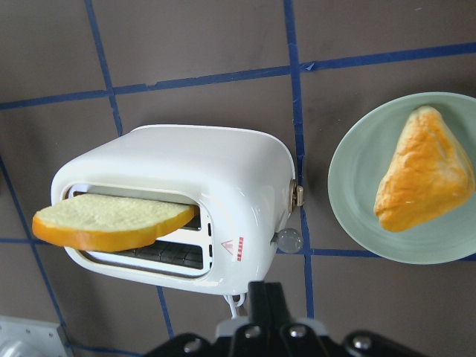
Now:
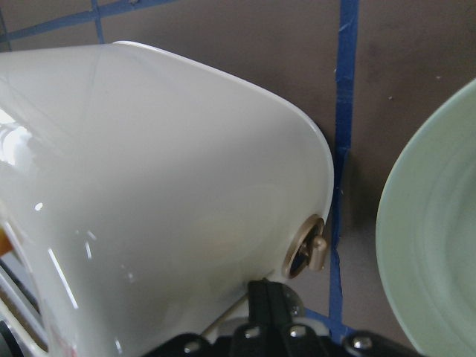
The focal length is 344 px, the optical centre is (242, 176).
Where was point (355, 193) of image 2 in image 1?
[309, 176]
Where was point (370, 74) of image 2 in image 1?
[310, 120]
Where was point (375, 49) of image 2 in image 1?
[311, 110]
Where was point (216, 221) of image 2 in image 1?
[278, 193]
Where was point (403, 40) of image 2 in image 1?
[322, 106]
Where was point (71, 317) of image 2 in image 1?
[252, 236]
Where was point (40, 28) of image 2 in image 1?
[36, 102]
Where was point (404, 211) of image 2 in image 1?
[337, 178]
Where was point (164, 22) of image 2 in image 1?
[178, 98]
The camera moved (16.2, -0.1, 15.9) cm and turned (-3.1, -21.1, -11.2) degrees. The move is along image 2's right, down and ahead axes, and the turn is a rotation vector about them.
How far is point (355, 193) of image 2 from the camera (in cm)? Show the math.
Match in image 1: (309, 176)
Lens distortion: small
Corrected for the turn = (309, 176) rotated by (3.1, 21.1, 11.2) degrees = (458, 185)
Disparity in x = 458 − 355 = 103 px
Pixels from centre = 458 − 242 = 216 px
Depth = (focal length × move right − pixels from centre × move ahead) ÷ disparity = (344 × 16.2 − 216 × 15.9) ÷ 103 = (5572.8 − 3434.4) ÷ 103 = 2138.4 ÷ 103 = 20.8 cm
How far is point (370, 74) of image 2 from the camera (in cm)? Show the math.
Match in image 1: (310, 120)
Lens distortion: small
Corrected for the turn = (310, 120) rotated by (3.1, 21.1, 11.2) degrees = (474, 120)
Disparity in x = 474 − 370 = 104 px
Pixels from centre = 474 − 242 = 232 px
Depth = (focal length × move right − pixels from centre × move ahead) ÷ disparity = (344 × 16.2 − 232 × 15.9) ÷ 104 = (5572.8 − 3688.8) ÷ 104 = 1884 ÷ 104 = 18.1 cm
